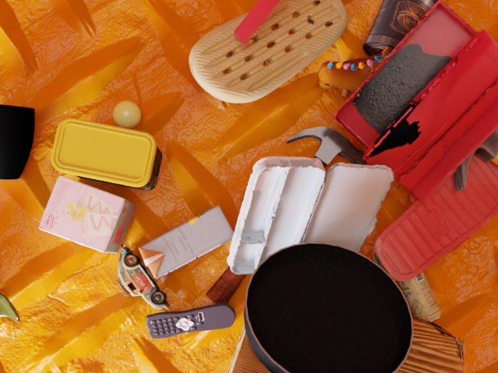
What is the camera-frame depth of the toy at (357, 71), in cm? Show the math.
Edge pixels: (320, 67), (389, 52)
True size parallel to the image plane ≈ 9.8 cm
Size in the image = √((389 - 320)² + (67 - 52)²) = 71 px
Focal length ≈ 720 px
Distance from the camera = focal length × true size / size in the image = 720 × 9.8 / 71 = 99.4 cm
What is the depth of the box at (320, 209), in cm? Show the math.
Edge pixels: (230, 269), (391, 171)
True size parallel to the image plane ≈ 24.8 cm
Size in the image = √((391 - 230)² + (269 - 171)²) = 188 px
Distance from the camera = focal length × true size / size in the image = 720 × 24.8 / 188 = 95.0 cm
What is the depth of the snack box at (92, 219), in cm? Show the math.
Edge pixels: (47, 201), (127, 231)
True size parallel to the image plane ≈ 11.7 cm
Size in the image = √((127 - 47)² + (231 - 201)²) = 85 px
Distance from the camera = focal length × true size / size in the image = 720 × 11.7 / 85 = 99.1 cm
